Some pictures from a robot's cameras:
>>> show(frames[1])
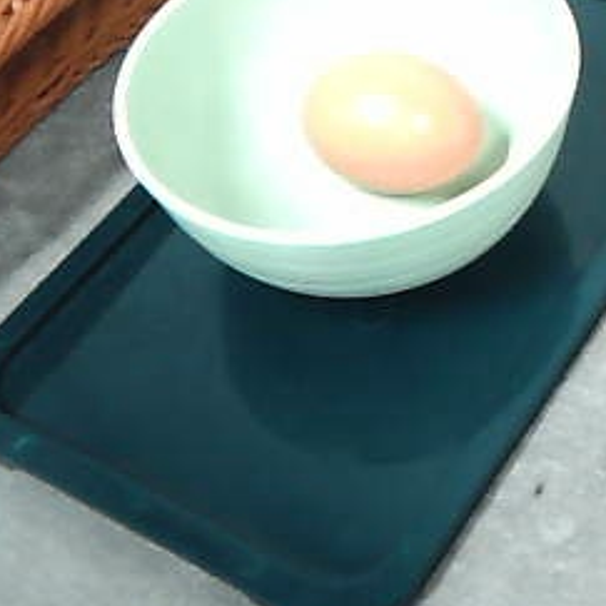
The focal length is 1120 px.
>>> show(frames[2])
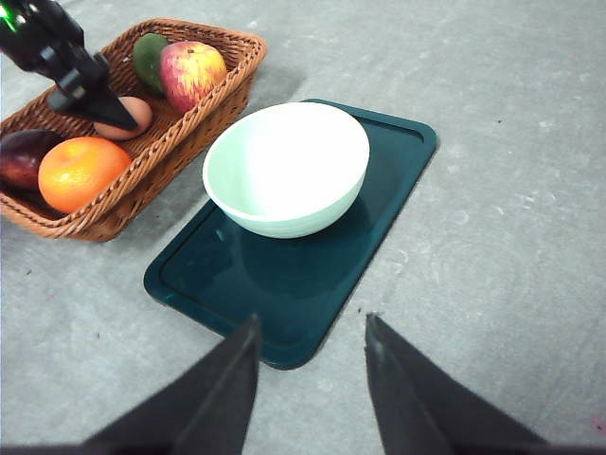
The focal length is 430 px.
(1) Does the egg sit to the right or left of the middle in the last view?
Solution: Left
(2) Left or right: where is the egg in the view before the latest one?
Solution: Right
